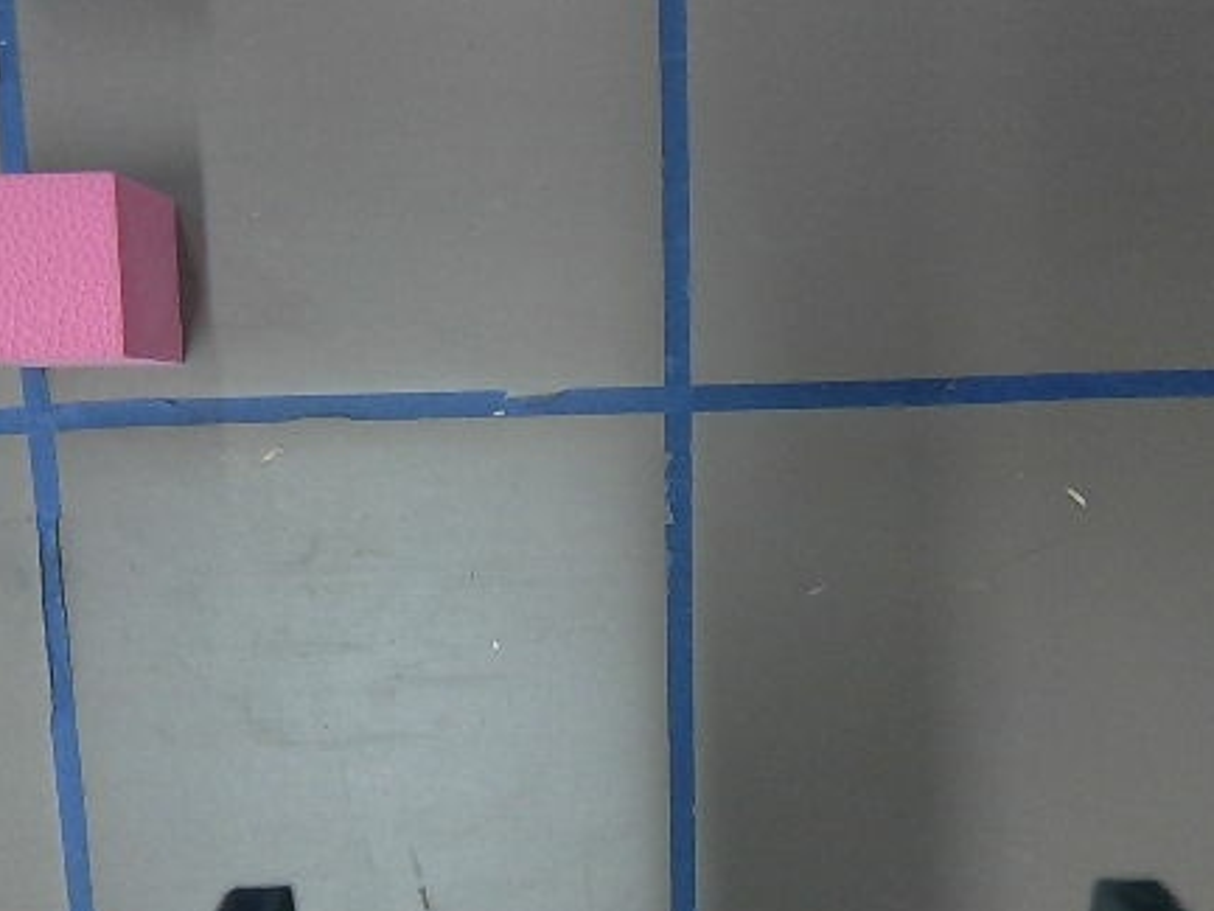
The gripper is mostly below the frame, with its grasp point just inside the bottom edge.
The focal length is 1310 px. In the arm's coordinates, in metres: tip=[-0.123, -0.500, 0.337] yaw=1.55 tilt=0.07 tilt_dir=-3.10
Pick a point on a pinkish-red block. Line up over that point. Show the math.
Pinkish-red block: pixel (54, 259)
Spot straight below the gripper: (654, 567)
Error right in the picture ≈ -0.195 m
Error up in the picture ≈ 0.111 m
Picture right, in the arm's axes = (cos(yaw), sin(yaw)) = (cos(1.55), sin(1.55)) = (0.021, 1.000)
Picture up, in the arm's axes = (-sin(yaw), cos(yaw)) = (-1.000, 0.021)
Move = error right · picture right + error up · picture up = -0.195 · (0.021, 1.000) + 0.111 · (-1.000, 0.021) = (-0.115, -0.193) m
Target = tip + move = (-0.123, -0.500) + (-0.115, -0.193) = (-0.238, -0.693) m
Length of the move = √((-0.115)² + (-0.193)²) = 0.225 m
Lined up to begin with (within 0.02 m)? 0.225 ≥ 0.02, so no
